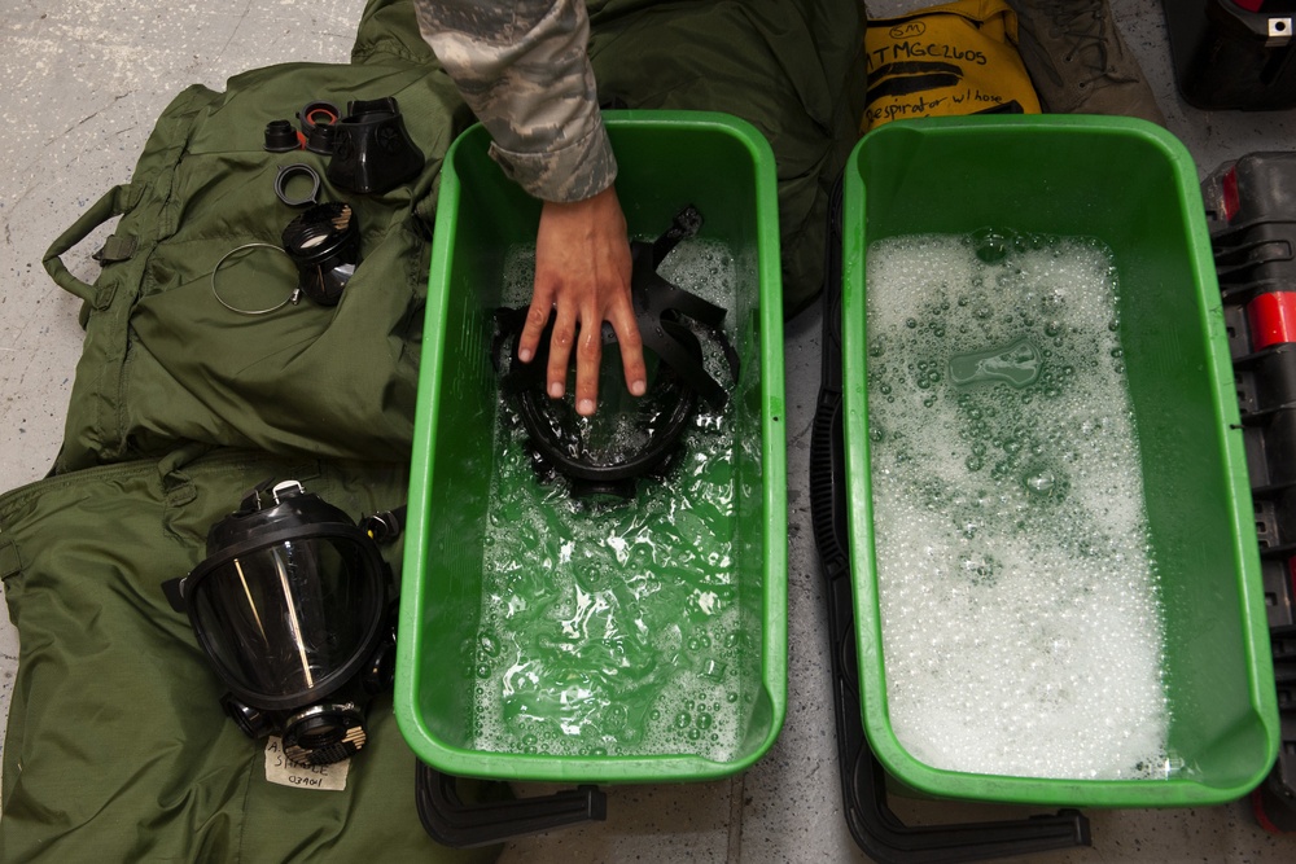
Query: What's the range from the camera to point column 1040, row 728 (metres)?
Result: 1.147 m
Query: Any idea how far the olive green fabric bag at pixel column 283, row 349 is from the handwritten label tag at pixel column 301, row 771 (metres)?
Result: 0.377 m
Query: How far away from the viewer does the gas mask at pixel column 294, row 618 sit (metres)?
Result: 1.095 m
Query: Estimate the true distance between the green plastic tub at pixel column 1164, row 411 and the gas mask at pixel column 294, row 618. Answer in metres.
Result: 0.807 m
